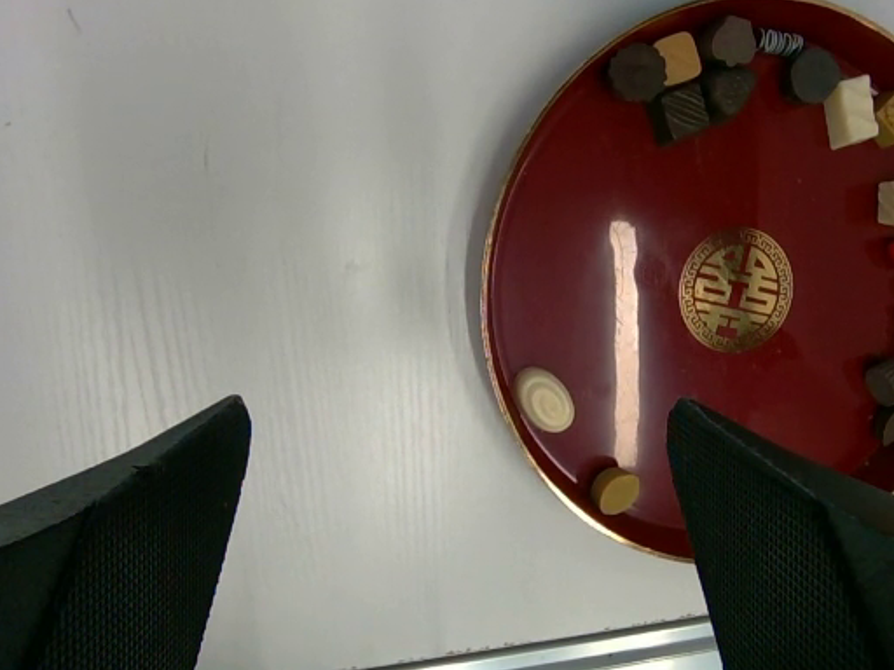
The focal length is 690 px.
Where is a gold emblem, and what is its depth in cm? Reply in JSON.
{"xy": [737, 276], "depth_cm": 38.0}
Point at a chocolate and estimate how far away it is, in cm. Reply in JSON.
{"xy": [636, 70], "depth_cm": 33.5}
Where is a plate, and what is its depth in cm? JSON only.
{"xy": [608, 224], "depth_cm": 36.1}
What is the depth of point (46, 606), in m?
0.078
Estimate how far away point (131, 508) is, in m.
0.097
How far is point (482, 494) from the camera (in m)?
0.371
